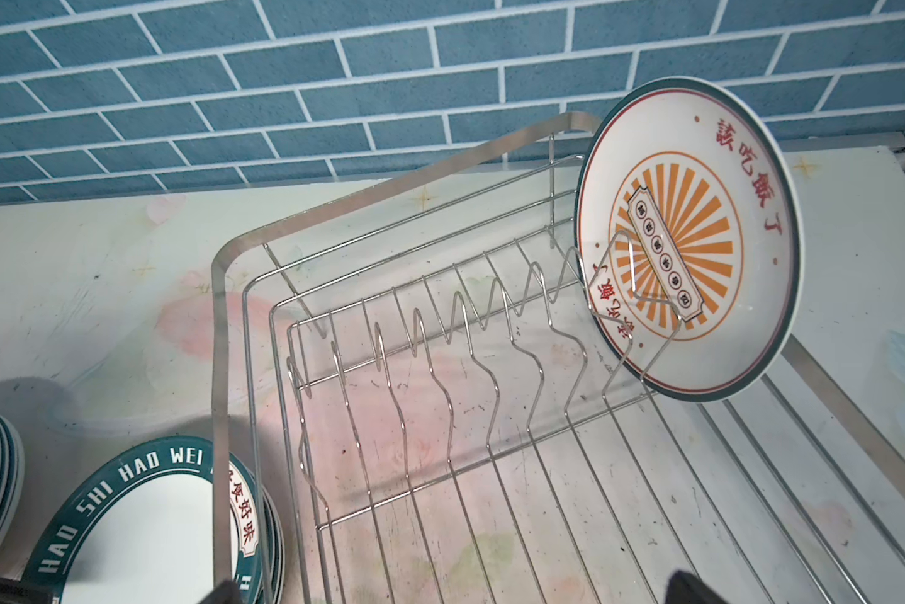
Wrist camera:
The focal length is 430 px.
Q1. In standard image coordinates, is the x value of the round white sunburst plate at (685, 142) greater than half the image width?
A1. yes

Q2. Swinging the camera left or right would put the round white sunburst plate at (685, 142) farther from the centre of view. Which is it?
A2. left

